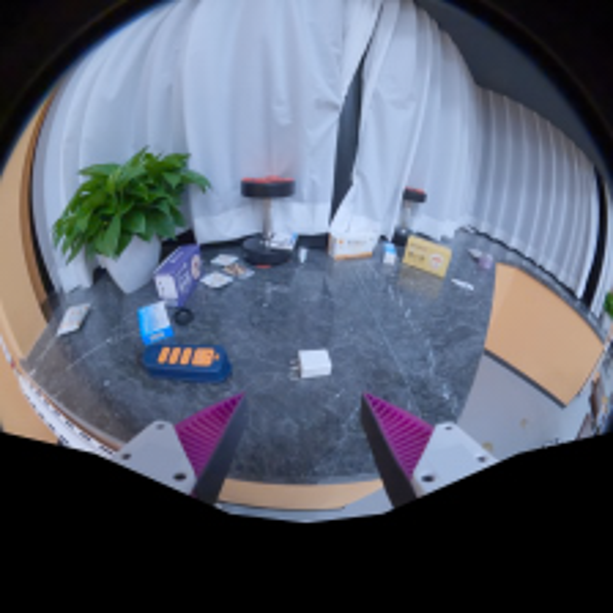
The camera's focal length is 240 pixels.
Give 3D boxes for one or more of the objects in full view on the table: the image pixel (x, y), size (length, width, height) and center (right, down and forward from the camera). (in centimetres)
1. dark blue power strip: [179, 362], [17.6, 5.8, 3.5], [-21.5, 10.5, 37.9] cm
2. white power adapter: [313, 362], [5.0, 4.1, 2.5], [1.4, 10.3, 41.7] cm

